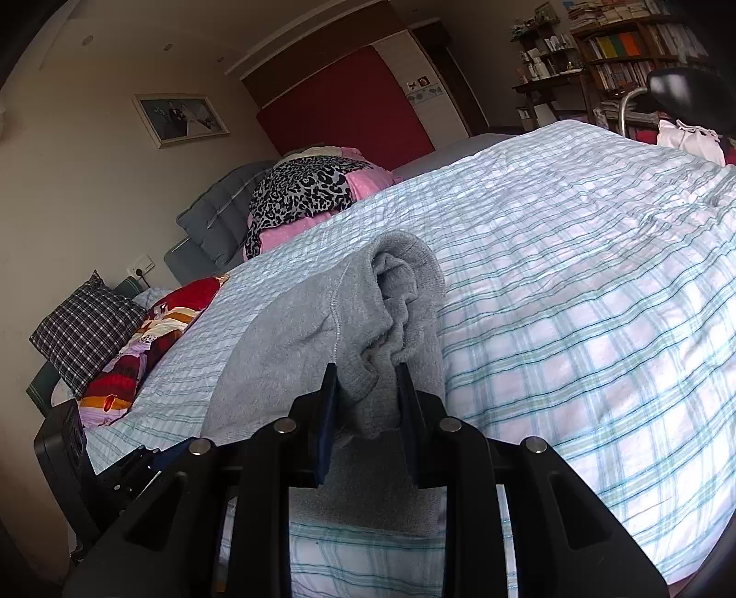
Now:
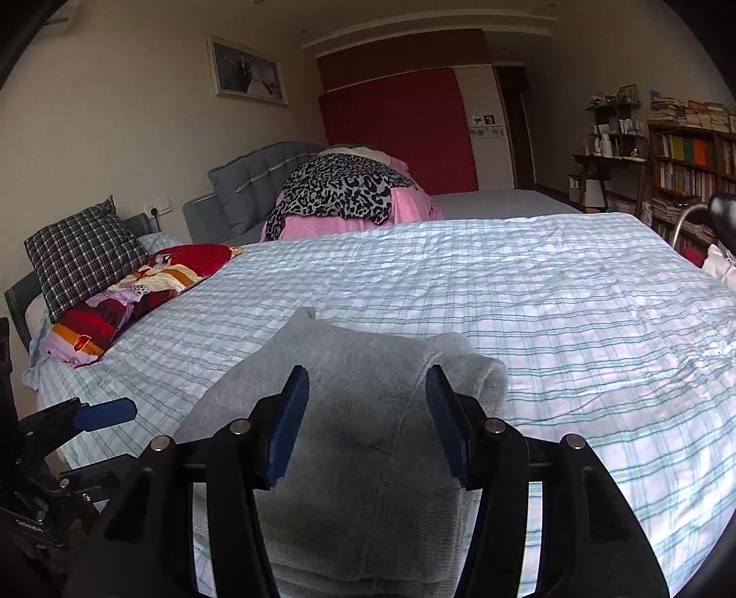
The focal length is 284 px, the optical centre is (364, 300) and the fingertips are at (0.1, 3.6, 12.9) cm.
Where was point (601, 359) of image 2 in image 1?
[555, 243]
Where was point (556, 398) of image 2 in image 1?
[516, 288]
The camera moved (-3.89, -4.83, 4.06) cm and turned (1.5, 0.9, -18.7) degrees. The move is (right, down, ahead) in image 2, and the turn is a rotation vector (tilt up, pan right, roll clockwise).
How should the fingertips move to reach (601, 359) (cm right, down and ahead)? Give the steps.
Same point in image 1: (555, 243)
Lens distortion: too large to triangulate
Depth by eye ≈ 21.7 cm
Right of the camera ≈ 25.0 cm
Down from the camera ≈ 6.2 cm
From the fingertips = (right, down, depth) - fingertips = (25.0, 6.2, 21.7) - (0.1, 3.6, 12.9) = (24.9, 2.6, 8.8) cm
Would closing now pinch that exact spot? no
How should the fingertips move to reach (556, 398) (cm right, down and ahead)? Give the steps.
Same point in image 1: (516, 288)
Lens distortion: too large to triangulate
Depth by eye ≈ 20.2 cm
Right of the camera ≈ 17.4 cm
Down from the camera ≈ 8.9 cm
From the fingertips = (right, down, depth) - fingertips = (17.4, 8.9, 20.2) - (0.1, 3.6, 12.9) = (17.3, 5.3, 7.3) cm
Would closing now pinch that exact spot? no
